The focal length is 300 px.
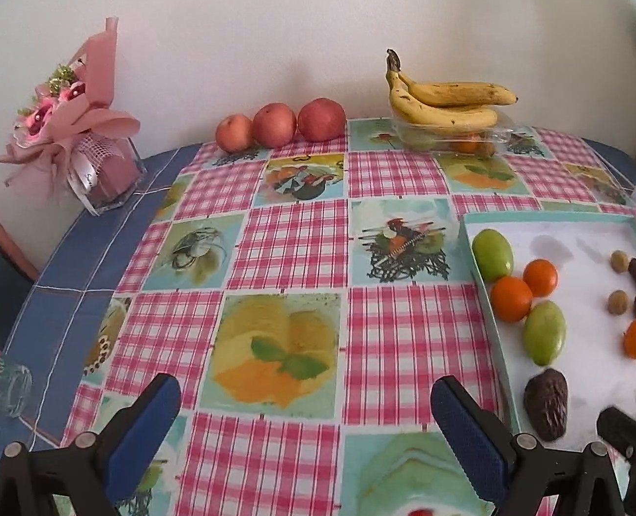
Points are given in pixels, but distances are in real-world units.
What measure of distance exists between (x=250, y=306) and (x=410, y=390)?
0.535 ft

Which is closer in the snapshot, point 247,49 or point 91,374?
point 91,374

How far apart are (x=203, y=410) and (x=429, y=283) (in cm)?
22.9

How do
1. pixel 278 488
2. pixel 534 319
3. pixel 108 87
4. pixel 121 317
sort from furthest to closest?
pixel 108 87 > pixel 121 317 > pixel 534 319 > pixel 278 488

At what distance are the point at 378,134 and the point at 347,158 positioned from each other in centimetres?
10.2

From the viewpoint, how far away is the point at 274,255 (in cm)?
31.8

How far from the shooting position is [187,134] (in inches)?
22.40

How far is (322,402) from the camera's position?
0.208m

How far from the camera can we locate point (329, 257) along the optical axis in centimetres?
30.5

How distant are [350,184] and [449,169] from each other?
139 millimetres

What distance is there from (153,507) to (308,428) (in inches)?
6.04

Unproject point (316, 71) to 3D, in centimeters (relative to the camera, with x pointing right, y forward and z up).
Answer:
(0.1, 46.6, 33.4)

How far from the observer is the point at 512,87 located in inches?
16.23

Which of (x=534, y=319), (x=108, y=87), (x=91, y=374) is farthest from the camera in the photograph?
(x=108, y=87)

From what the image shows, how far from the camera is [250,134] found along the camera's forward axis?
19.08 inches

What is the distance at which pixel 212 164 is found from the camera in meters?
0.485

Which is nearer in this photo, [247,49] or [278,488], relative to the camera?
[278,488]

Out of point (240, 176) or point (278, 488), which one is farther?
point (240, 176)

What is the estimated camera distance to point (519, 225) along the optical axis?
0.275 metres

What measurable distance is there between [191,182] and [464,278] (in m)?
0.417

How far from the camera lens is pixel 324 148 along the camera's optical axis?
45.8 centimetres

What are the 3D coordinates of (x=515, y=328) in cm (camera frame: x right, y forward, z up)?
(17.1, 21.5, -5.6)

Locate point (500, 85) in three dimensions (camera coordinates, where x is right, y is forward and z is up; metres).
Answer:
(0.278, 0.344, 0.270)
